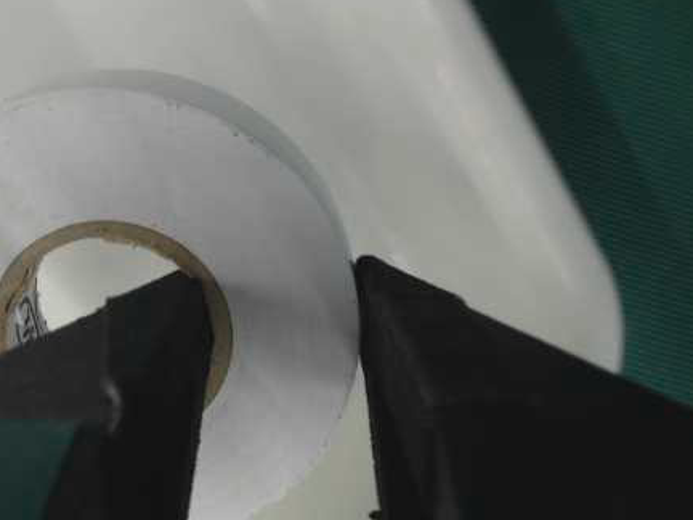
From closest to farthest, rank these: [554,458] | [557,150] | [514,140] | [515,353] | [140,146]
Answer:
[554,458], [515,353], [140,146], [514,140], [557,150]

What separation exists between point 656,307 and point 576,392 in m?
0.16

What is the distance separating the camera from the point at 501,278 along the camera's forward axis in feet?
0.68

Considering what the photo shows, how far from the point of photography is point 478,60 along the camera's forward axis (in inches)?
7.56

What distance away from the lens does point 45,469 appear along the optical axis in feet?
0.26

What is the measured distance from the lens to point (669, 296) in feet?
0.81

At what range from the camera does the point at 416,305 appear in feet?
0.42

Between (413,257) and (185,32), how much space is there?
0.07 metres

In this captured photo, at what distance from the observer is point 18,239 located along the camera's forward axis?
14.3 cm

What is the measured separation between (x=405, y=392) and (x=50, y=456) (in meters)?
0.04

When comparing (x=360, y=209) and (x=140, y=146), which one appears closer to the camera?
(x=140, y=146)

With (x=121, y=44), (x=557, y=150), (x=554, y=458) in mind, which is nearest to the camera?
(x=554, y=458)

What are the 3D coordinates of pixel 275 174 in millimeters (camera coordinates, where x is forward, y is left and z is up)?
(136, 9, 11)

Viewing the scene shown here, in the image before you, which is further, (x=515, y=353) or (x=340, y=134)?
(x=340, y=134)

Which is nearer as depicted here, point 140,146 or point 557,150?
point 140,146

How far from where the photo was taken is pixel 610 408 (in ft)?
0.30

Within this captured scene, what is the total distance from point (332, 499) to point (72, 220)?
0.324 feet

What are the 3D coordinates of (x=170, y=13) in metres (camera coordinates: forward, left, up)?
(0.218, 0.037, 0.052)

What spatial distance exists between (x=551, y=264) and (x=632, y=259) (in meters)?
0.06

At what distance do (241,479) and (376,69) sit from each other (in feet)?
0.30

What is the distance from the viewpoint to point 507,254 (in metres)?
0.20

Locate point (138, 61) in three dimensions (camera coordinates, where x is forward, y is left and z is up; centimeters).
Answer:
(21.7, 4.4, 4.2)

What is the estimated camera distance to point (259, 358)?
0.488ft
